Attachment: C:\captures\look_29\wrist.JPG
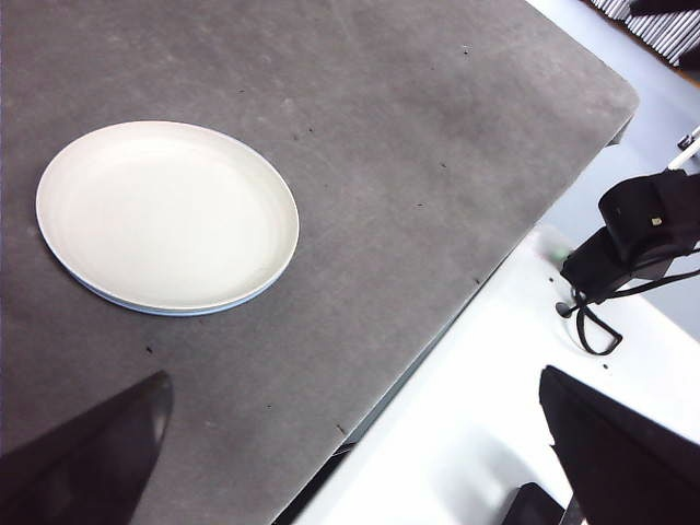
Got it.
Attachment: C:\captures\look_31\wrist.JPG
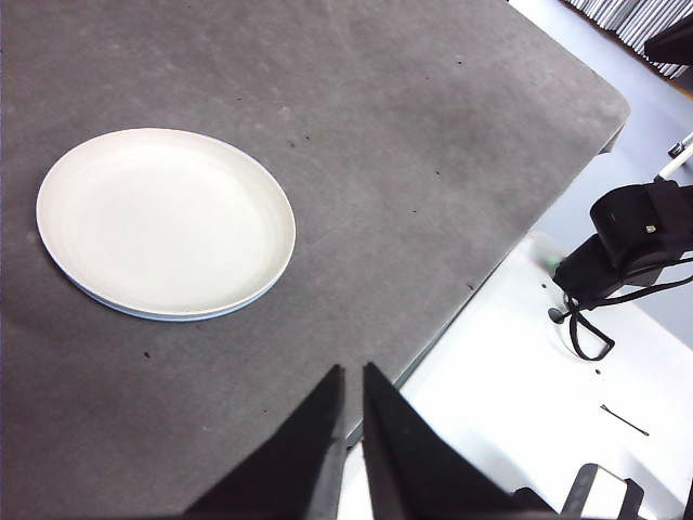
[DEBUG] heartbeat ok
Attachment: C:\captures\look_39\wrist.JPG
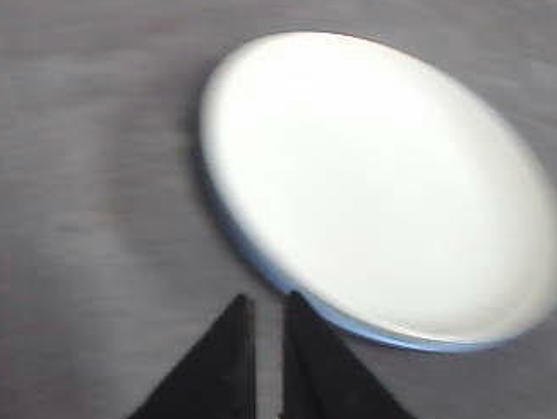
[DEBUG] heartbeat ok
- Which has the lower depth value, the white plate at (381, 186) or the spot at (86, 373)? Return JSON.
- {"estimate": "spot at (86, 373)"}
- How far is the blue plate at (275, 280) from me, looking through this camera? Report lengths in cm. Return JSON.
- {"estimate_cm": 38.9}
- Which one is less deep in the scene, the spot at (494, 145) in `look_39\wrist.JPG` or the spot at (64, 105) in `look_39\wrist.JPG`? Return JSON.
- {"estimate": "spot at (64, 105) in `look_39\\wrist.JPG`"}
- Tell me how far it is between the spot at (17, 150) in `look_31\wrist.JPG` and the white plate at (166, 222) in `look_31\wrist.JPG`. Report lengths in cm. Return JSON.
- {"estimate_cm": 14.3}
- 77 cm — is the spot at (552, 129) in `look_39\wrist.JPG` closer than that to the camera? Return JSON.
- {"estimate": true}
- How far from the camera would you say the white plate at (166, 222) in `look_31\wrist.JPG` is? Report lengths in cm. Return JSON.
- {"estimate_cm": 44.1}
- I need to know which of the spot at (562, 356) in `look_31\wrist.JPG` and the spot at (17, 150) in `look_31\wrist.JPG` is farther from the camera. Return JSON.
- {"estimate": "spot at (562, 356) in `look_31\\wrist.JPG`"}
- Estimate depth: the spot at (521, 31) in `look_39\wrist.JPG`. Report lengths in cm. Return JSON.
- {"estimate_cm": 58.7}
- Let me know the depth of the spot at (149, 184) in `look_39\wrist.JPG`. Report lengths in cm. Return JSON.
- {"estimate_cm": 40.7}
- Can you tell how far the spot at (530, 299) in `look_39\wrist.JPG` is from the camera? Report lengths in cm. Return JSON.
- {"estimate_cm": 42.3}
